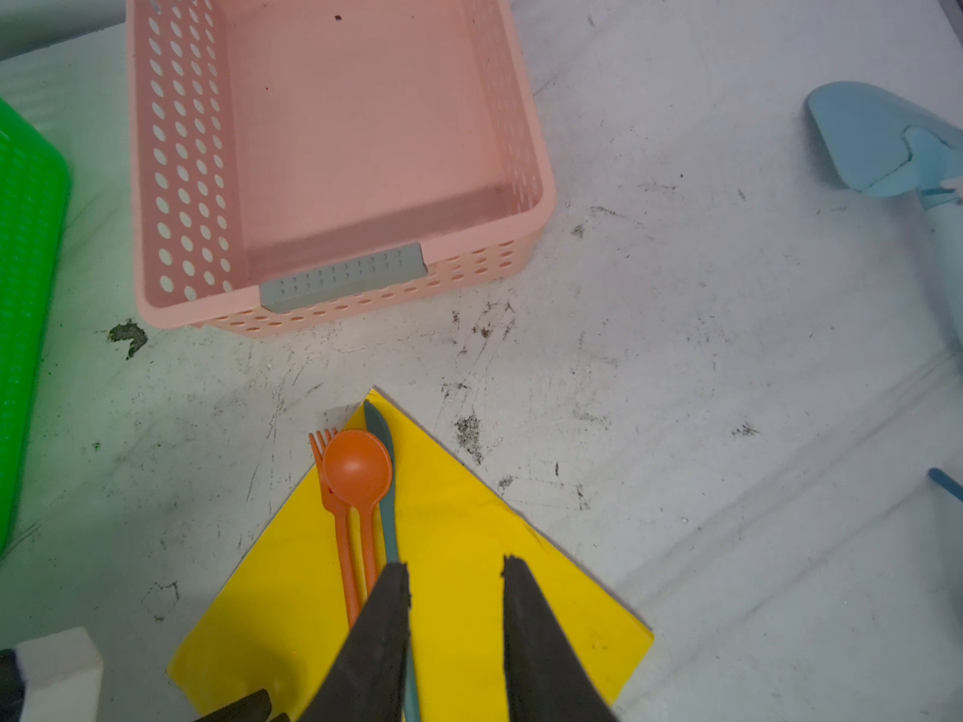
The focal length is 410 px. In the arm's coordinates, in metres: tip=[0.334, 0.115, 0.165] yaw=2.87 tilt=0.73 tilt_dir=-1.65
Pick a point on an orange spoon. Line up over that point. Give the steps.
Orange spoon: pixel (358, 467)
Where the gripper would land: (490, 507)
Error right in the image ≈ -0.072 m
Error up in the image ≈ 0.021 m
Image right, in the arm's axes = (cos(yaw), sin(yaw)) = (cos(2.87), sin(2.87)) = (-0.963, 0.268)
Image up, in the arm's axes = (-sin(yaw), cos(yaw)) = (-0.268, -0.963)
Move = error right * image right + error up * image up = -0.072 * (-0.963, 0.268) + 0.021 * (-0.268, -0.963) = (0.064, -0.040) m
Goal = tip + move = (0.334, 0.115) + (0.064, -0.040) = (0.398, 0.075) m
Length of the move = sqrt(0.064^2 + (-0.040)^2) = 0.075 m
Lined up to begin with (within 0.02 m)? 0.075 >= 0.02, so no
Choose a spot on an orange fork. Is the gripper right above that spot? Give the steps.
Orange fork: pixel (334, 505)
Where the gripper would land: (490, 507)
Error right in the image ≈ -0.093 m
Error up in the image ≈ 0.001 m
Image right, in the arm's axes = (cos(yaw), sin(yaw)) = (cos(2.87), sin(2.87)) = (-0.963, 0.268)
Image up, in the arm's axes = (-sin(yaw), cos(yaw)) = (-0.268, -0.963)
Move = error right * image right + error up * image up = -0.093 * (-0.963, 0.268) + 0.001 * (-0.268, -0.963) = (0.089, -0.026) m
Goal = tip + move = (0.334, 0.115) + (0.089, -0.026) = (0.423, 0.089) m
Length of the move = sqrt(0.089^2 + (-0.026)^2) = 0.093 m
Lined up (within 0.02 m)? 0.093 >= 0.02, so no
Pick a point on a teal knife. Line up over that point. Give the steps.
Teal knife: pixel (374, 422)
Where the gripper would land: (490, 507)
Error right in the image ≈ -0.070 m
Error up in the image ≈ 0.046 m
Image right, in the arm's axes = (cos(yaw), sin(yaw)) = (cos(2.87), sin(2.87)) = (-0.963, 0.268)
Image up, in the arm's axes = (-sin(yaw), cos(yaw)) = (-0.268, -0.963)
Move = error right * image right + error up * image up = -0.070 * (-0.963, 0.268) + 0.046 * (-0.268, -0.963) = (0.055, -0.063) m
Goal = tip + move = (0.334, 0.115) + (0.055, -0.063) = (0.389, 0.052) m
Length of the move = sqrt(0.055^2 + (-0.063)^2) = 0.084 m
Lined up to begin with (within 0.02 m)? 0.084 >= 0.02, so no
